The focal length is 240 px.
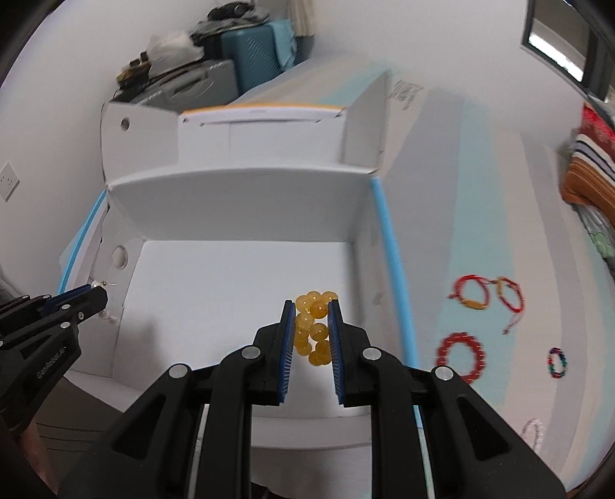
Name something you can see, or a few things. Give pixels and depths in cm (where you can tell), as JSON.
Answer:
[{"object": "red bead bracelet", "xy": [461, 357]}, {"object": "striped bed", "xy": [481, 192], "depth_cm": 42.0}, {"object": "small multicolour bracelet", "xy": [557, 362]}, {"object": "pale bead bracelet", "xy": [537, 432]}, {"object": "folded striped blanket", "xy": [588, 161]}]

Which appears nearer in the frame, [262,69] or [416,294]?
[416,294]

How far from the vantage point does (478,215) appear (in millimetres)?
377

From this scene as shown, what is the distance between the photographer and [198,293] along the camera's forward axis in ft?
0.885

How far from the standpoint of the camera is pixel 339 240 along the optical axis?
0.315 m

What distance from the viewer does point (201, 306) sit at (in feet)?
0.855

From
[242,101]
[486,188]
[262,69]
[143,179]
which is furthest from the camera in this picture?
[262,69]

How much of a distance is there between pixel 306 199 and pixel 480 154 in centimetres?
59.7

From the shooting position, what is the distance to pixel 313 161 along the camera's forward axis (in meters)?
0.431

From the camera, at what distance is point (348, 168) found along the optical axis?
0.748 feet

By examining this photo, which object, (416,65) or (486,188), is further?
(416,65)

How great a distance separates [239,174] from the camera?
8.87 inches

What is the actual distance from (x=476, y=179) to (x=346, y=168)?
1.401 ft

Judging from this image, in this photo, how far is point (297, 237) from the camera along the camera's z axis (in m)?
0.309

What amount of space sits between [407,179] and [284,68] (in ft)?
2.761

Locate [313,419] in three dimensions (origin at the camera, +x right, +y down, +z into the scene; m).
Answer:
(-0.001, 0.173, 0.197)

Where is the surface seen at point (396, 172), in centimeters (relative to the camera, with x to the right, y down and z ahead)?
(16.3, -15.4, 43.0)

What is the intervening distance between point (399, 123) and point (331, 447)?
70.5 cm
